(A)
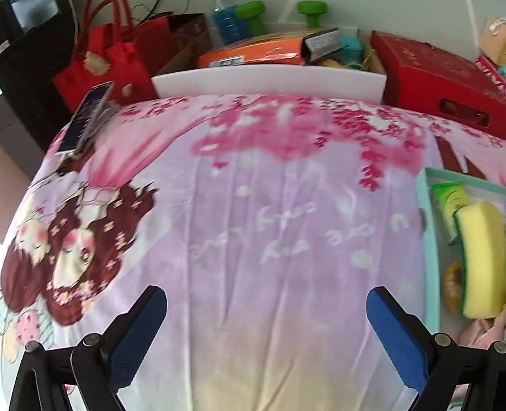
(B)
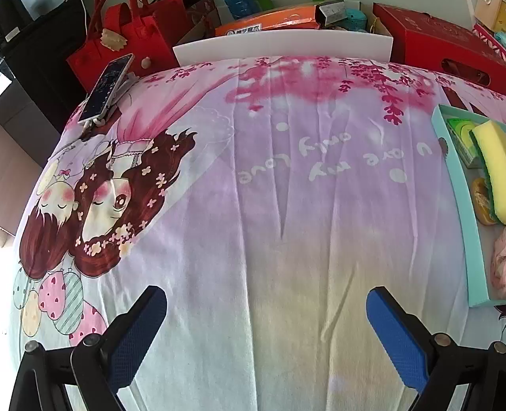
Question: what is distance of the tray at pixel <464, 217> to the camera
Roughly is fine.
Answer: Relative to the camera, the tray at pixel <464, 217> sits at a depth of 16 cm.

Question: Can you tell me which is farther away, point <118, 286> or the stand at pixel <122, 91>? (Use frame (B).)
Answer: Measured from the camera, the farther of point <118, 286> and the stand at pixel <122, 91> is the stand at pixel <122, 91>.

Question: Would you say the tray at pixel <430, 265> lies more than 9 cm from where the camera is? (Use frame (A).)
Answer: yes

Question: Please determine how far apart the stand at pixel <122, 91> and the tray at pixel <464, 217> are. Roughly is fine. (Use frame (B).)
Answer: Between the stand at pixel <122, 91> and the tray at pixel <464, 217>, the distance is 56 cm.

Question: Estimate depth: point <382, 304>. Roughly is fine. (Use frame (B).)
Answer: Seen from the camera, point <382, 304> lies at a depth of 9 cm.

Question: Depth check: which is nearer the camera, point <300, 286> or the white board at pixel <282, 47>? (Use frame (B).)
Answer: Of point <300, 286> and the white board at pixel <282, 47>, the camera is closer to point <300, 286>.

